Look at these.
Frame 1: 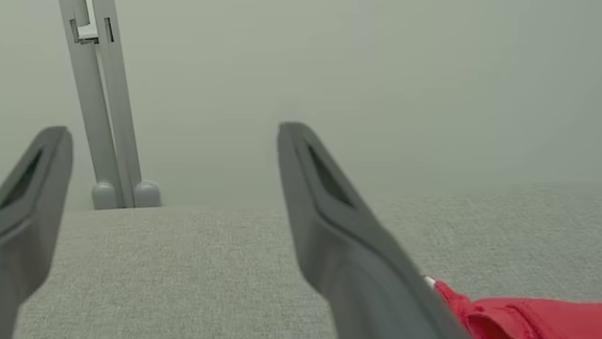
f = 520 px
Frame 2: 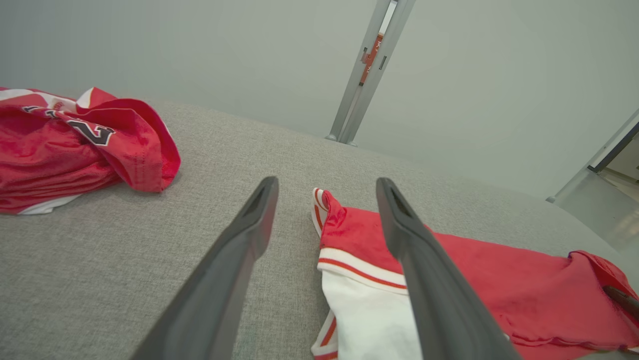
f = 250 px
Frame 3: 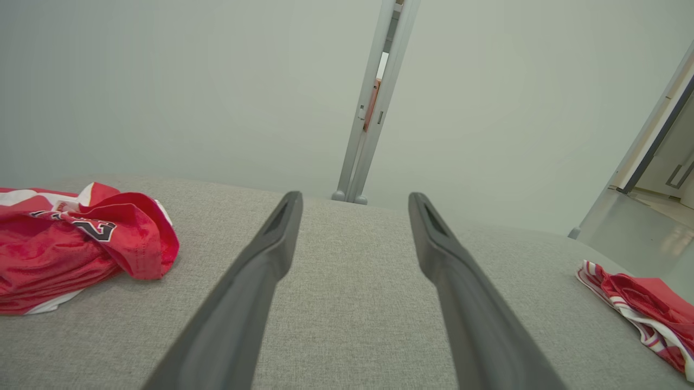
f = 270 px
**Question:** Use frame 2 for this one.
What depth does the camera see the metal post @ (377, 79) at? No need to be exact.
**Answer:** 680 mm

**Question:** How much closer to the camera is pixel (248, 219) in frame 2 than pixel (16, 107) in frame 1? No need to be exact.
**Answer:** 631 mm

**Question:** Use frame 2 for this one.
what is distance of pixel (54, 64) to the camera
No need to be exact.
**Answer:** 596 mm

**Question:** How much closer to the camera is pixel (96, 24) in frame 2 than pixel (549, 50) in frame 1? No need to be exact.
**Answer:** 232 mm

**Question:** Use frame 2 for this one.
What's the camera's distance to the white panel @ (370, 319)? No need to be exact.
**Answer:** 156 mm

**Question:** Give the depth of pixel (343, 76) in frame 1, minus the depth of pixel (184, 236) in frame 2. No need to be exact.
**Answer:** 568 mm

